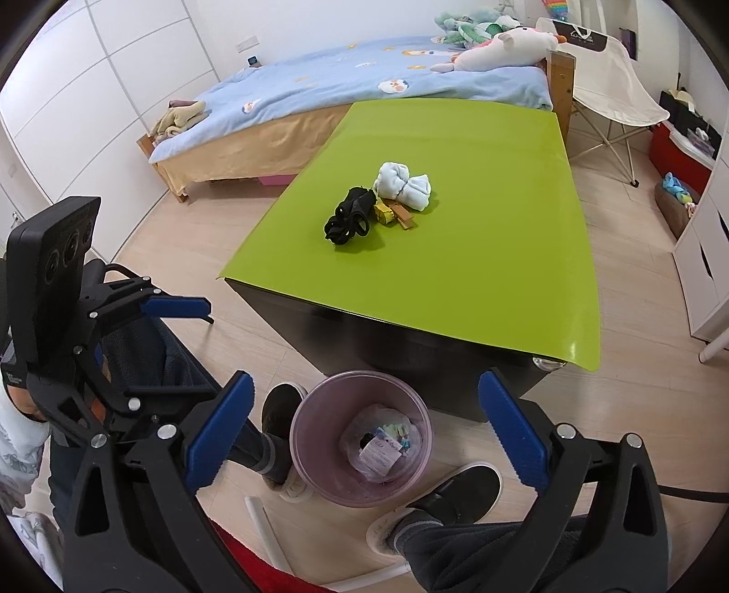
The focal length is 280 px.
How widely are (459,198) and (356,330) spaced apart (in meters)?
0.21

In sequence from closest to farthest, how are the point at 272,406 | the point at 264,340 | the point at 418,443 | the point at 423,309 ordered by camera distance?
the point at 423,309 < the point at 418,443 < the point at 272,406 < the point at 264,340

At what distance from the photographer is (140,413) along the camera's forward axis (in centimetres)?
9.9

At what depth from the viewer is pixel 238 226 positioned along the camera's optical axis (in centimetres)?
109.8

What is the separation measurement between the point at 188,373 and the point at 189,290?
0.83m

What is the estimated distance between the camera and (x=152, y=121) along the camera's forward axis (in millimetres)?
1319

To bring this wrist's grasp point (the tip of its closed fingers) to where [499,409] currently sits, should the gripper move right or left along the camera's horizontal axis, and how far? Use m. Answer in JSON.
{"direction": "right", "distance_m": 0.050}

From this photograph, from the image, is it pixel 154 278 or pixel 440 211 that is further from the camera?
pixel 154 278

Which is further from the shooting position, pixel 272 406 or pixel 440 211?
pixel 272 406

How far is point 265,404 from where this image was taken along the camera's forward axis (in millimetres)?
596

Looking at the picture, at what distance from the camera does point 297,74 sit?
1.06 metres

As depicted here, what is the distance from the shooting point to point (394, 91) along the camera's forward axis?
57.0 cm

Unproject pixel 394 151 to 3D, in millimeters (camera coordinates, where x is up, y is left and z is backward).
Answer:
(239, -50, -422)

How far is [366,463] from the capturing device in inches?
18.88

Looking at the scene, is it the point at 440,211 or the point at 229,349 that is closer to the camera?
the point at 440,211

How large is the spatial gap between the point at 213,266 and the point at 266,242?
78.6 centimetres

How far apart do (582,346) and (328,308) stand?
250 mm

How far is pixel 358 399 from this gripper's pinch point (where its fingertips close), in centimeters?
40.2

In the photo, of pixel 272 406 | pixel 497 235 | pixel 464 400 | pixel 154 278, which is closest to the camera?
pixel 497 235

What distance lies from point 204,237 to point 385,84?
39.87 inches

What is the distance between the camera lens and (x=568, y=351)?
7.63 inches

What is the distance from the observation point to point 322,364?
55.5 cm

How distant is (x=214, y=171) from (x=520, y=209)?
4.190ft

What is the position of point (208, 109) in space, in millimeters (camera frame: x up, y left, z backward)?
(1031, 862, -1124)

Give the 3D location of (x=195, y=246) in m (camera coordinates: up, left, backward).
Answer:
(0.231, 0.786, -1.121)

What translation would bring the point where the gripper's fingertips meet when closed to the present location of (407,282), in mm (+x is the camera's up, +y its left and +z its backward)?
(50, -41, -142)

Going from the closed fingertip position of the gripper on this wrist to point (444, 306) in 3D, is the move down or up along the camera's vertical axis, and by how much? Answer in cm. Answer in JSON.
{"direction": "up", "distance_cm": 2.7}
